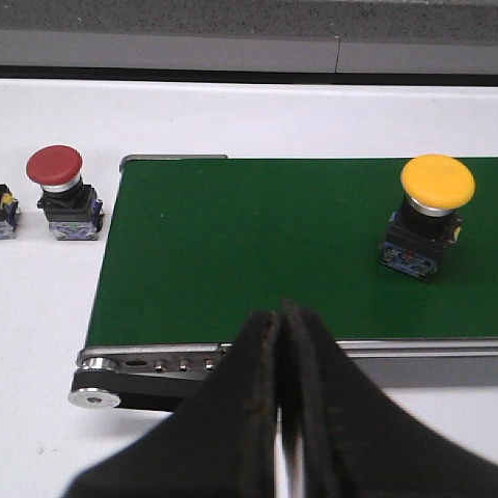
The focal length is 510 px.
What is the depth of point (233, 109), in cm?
52.4
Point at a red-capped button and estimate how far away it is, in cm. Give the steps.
Position in the image: (54, 165)
Opposite edges: (27, 165), (81, 165)
Size in the image = 81 - 27 = 54 px
Real size ~ 3.7 cm
Depth = focal length * real size / size in the image = 510 * 3.7 / 54 = 34.9 cm
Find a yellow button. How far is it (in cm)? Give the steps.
Position in the image: (437, 181)
Opposite edges: (402, 182), (474, 182)
Size in the image = 474 - 402 = 72 px
Real size ~ 3.8 cm
Depth = focal length * real size / size in the image = 510 * 3.8 / 72 = 26.9 cm
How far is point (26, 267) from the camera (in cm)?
39.9
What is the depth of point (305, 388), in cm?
8.4
